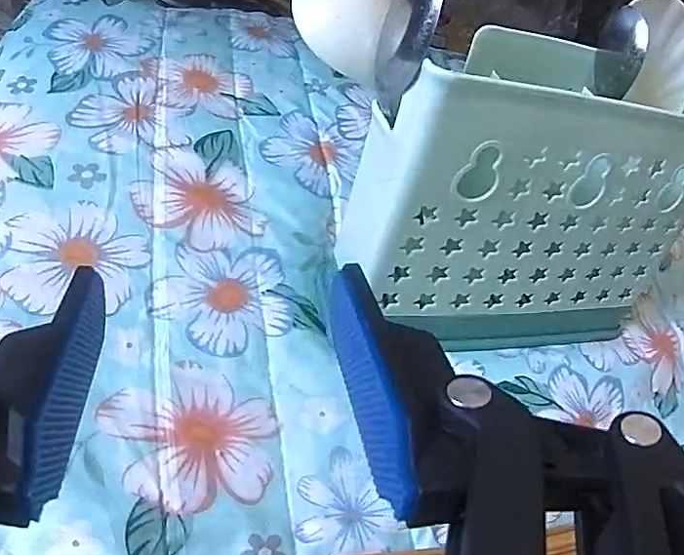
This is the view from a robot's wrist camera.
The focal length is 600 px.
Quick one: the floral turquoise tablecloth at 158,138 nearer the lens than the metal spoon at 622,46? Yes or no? no
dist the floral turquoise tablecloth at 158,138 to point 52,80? approx. 0.079 metres
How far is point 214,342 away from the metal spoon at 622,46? approx. 0.230 metres
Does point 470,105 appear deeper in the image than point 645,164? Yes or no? no
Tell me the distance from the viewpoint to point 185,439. approx. 0.224 metres
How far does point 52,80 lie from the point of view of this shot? approx. 0.310 metres
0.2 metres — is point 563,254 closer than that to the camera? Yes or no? no
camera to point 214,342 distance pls approx. 0.255 metres
